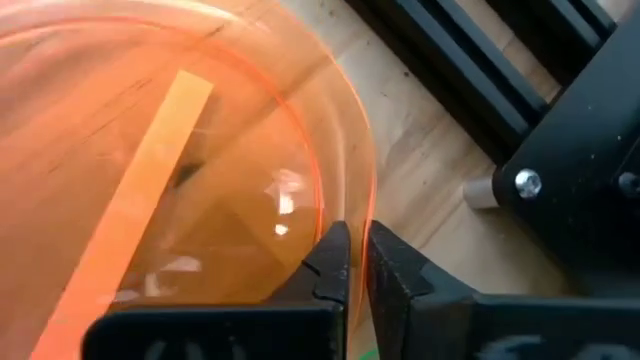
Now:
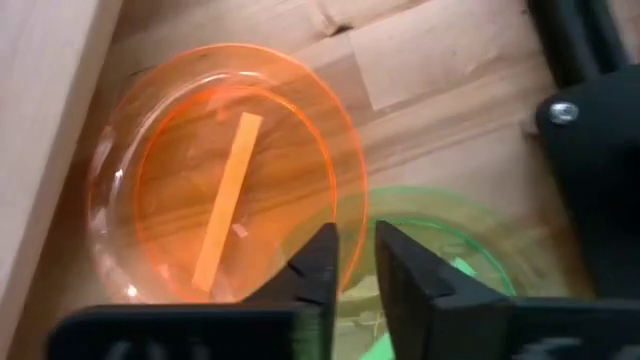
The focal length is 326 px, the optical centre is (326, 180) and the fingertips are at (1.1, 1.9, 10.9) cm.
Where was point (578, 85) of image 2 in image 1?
[525, 145]
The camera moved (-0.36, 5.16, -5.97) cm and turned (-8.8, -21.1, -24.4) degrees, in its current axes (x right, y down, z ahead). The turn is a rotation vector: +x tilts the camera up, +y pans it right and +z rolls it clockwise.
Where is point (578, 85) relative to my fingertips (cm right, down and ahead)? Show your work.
Same point in image 1: (525, 145)
Lens distortion: small
With the camera's turn undone = (525, 145) rotated by (8.8, 21.1, 24.4) degrees = (758, 225)
Shift in x = 758 - 578 = 180 px
Pixels from centre = 758 - 326 = 432 px
Depth = (focal length * move right - pixels from centre * move ahead) / shift = (326 * (-0.36) - 432 * (-5.97)) / 180 = (-117.36 - (-2579.04)) / 180 = 2461.68 / 180 = 13.7 cm
Right of the camera = (x - centre x) * depth / focal length = (578 - 326) * 13.7 / 326 = 10.6 cm
Down from the camera = (y - centre y) * depth / focal length = (85 - 180) * 13.7 / 326 = -4.0 cm
From the fingertips = (right, down, depth) - fingertips = (10.6, -4.0, 13.7) - (1.1, 1.9, 10.9) = (9.5, -5.9, 2.8) cm
Would closing now pinch that exact spot? no
